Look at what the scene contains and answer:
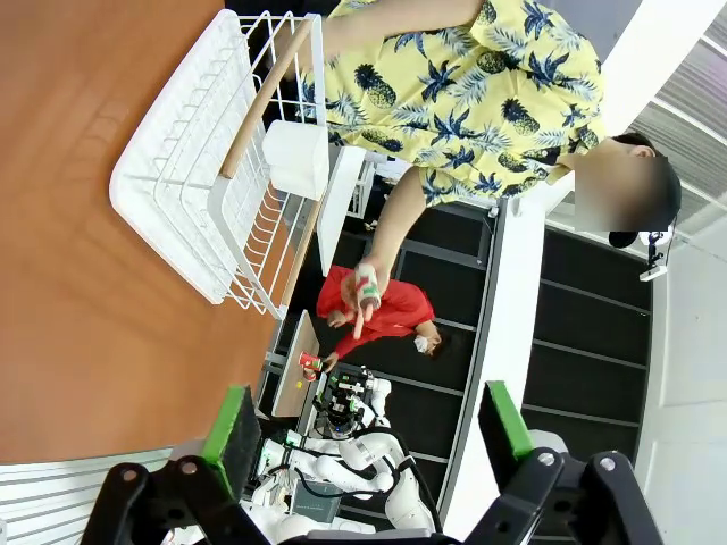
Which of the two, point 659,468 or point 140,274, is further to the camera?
point 659,468

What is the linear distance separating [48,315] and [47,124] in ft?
0.564

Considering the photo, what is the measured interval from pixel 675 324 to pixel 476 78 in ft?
12.372

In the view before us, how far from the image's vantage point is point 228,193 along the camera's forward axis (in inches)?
26.39

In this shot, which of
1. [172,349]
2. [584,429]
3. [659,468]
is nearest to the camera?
[172,349]

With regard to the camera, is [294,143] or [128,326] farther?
[294,143]

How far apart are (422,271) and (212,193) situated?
11.761 ft

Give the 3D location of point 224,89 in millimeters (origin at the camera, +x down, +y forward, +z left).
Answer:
(-280, 542, 205)

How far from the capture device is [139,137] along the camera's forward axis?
1.223 ft

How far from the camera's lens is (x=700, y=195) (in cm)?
277.2

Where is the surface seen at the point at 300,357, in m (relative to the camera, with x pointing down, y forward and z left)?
(0.411, 2.116, 0.329)

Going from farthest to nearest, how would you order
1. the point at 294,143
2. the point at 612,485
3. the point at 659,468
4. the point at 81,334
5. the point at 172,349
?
the point at 659,468
the point at 294,143
the point at 172,349
the point at 81,334
the point at 612,485

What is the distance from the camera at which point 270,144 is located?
2.264 feet

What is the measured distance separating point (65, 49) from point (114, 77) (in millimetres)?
77

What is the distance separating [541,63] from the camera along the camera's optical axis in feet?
2.265

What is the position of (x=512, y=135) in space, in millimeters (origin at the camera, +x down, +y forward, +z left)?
(-313, 825, -328)

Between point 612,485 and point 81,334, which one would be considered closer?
point 612,485

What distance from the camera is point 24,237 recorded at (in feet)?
0.834

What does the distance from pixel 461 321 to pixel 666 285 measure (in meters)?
2.267

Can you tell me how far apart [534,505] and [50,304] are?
0.397 metres

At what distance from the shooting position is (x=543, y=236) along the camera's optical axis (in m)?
3.859

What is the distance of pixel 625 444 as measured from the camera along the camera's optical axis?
3281 millimetres

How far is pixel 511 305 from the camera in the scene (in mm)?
3557
